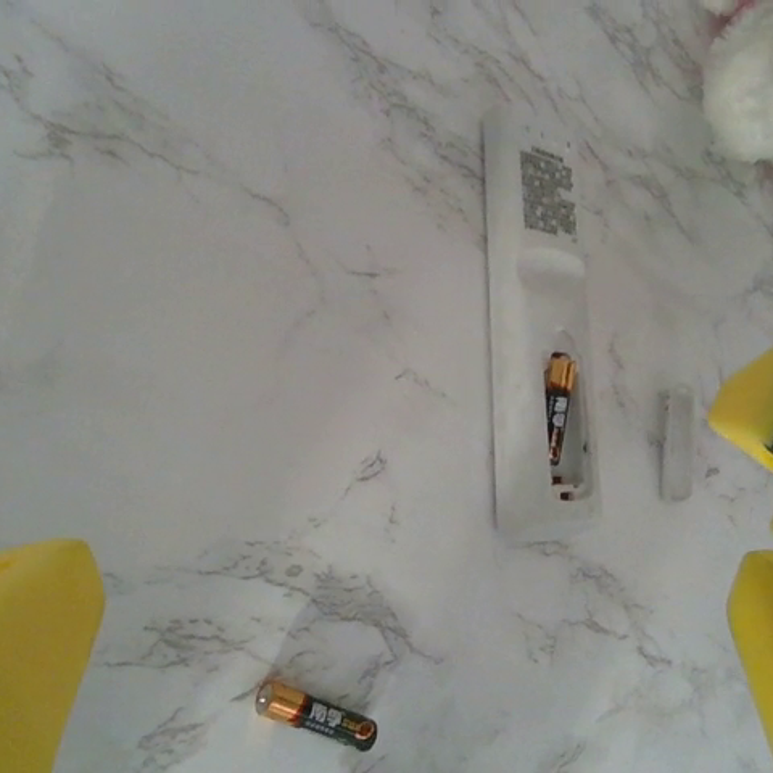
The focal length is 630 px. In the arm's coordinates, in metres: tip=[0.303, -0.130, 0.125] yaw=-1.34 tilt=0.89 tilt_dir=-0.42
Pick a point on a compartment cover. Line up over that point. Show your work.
Compartment cover: at (677, 443)
Going straight down, the gripper lands at: (185, 528)
Gap right in the image ≈ 0.244 m
Gap up in the image ≈ 0.035 m
Image right, in the arm's axes = (cos(yaw), sin(yaw)) = (cos(-1.34), sin(-1.34)) = (0.229, -0.973)
Image up, in the arm's axes = (-sin(yaw), cos(yaw)) = (0.973, 0.229)
Move = gap right × image right + gap up × image up = 0.244 × (0.229, -0.973) + 0.035 × (0.973, 0.229) = (0.090, -0.229) m
New position = tip + move = (0.303, -0.130) + (0.090, -0.229) = (0.393, -0.359) m
Distance to move = √(0.090² + (-0.229)²) = 0.246 m
Lined up before moving (within 0.02 m)? 0.246 ≥ 0.02, so no
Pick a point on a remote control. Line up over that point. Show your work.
Remote control: at (533, 242)
Going straight down, the gripper lands at: (185, 528)
Gap right in the image ≈ 0.127 m
Gap up in the image ≈ 0.112 m
Image right, in the arm's axes = (cos(yaw), sin(yaw)) = (cos(-1.34), sin(-1.34)) = (0.229, -0.973)
Image up, in the arm's axes = (-sin(yaw), cos(yaw)) = (0.973, 0.229)
Move = gap right × image right + gap up × image up = 0.127 × (0.229, -0.973) + 0.112 × (0.973, 0.229) = (0.138, -0.098) m
New position = tip + move = (0.303, -0.130) + (0.138, -0.098) = (0.441, -0.228) m
Distance to move = √(0.138² + (-0.098)²) = 0.169 m
Lined up before moving (within 0.02 m)? 0.169 ≥ 0.02, so no
